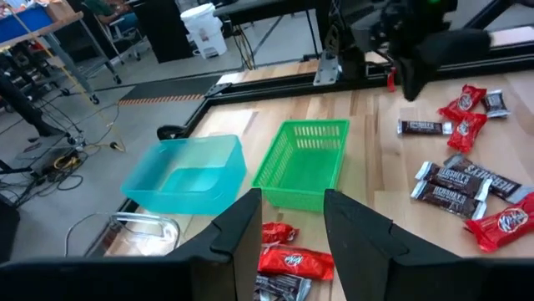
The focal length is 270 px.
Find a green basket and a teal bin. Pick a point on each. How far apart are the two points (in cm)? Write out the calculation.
Green basket: pixel (299, 170), depth ≈ 44.3 cm
Teal bin: pixel (184, 180), depth ≈ 51.0 cm
Difference in the image plane ≈ 20.9 cm
Depth difference = 51.0 - 44.3 = 6.7 cm
Total distance = √(difference in the image plane² + depth difference²) = √(20.9² + 6.7²) = 21.9 cm
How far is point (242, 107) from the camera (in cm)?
66.0
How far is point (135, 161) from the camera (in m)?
2.304
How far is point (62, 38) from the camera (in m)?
3.615
